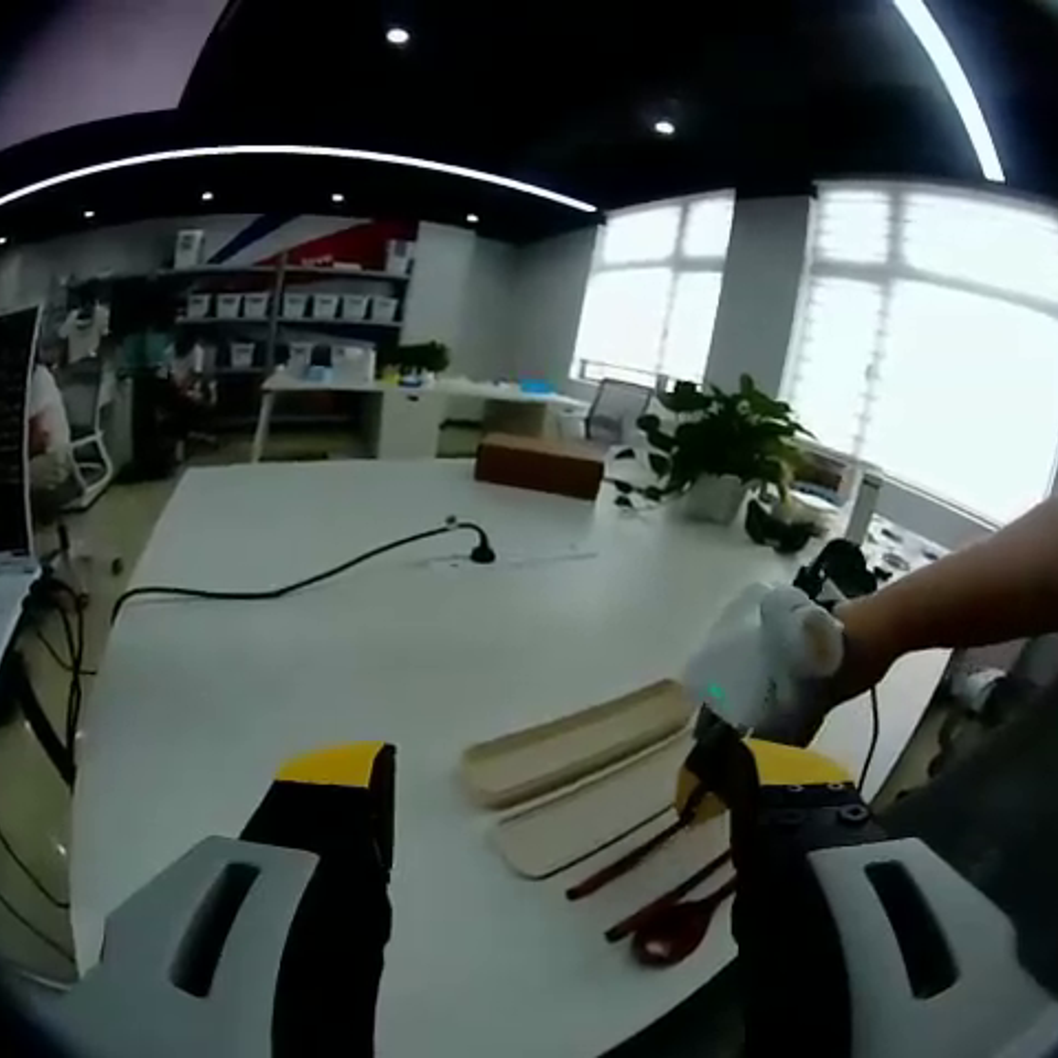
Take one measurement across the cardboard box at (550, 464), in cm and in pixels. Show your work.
Real size ≈ 29.1 cm
Endpoints: (479, 452), (603, 474)
Size in the image = sqrt((603 - 479)^2 + (474 - 452)^2) = 126 px
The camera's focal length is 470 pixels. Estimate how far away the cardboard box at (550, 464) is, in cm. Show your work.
Distance from the camera = focal length * real size / size in the image = 470 * 29.1 / 126 = 108.5 cm
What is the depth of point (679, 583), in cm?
75.3
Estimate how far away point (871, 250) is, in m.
1.952
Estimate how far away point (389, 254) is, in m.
4.416
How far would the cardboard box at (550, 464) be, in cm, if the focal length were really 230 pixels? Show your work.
Distance from the camera = focal length * real size / size in the image = 230 * 29.1 / 126 = 53.1 cm
